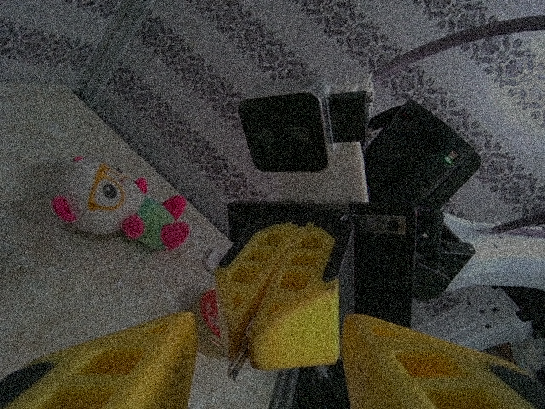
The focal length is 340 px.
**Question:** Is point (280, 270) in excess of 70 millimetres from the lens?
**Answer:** yes

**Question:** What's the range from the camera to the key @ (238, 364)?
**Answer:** 114 millimetres.

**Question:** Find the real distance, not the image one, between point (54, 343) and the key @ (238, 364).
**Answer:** 333 millimetres or so.

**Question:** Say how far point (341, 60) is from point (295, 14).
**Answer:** It's about 129 millimetres.

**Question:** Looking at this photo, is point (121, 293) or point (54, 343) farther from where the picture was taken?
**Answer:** Farther: point (121, 293)

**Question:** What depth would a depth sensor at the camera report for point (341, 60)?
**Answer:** I'd estimate 654 millimetres.

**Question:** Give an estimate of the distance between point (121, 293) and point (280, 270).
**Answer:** Close to 389 millimetres.

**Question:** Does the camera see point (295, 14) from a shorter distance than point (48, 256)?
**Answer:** no

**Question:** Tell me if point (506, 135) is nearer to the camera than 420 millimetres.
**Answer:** no

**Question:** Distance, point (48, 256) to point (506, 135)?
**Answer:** roughly 794 millimetres

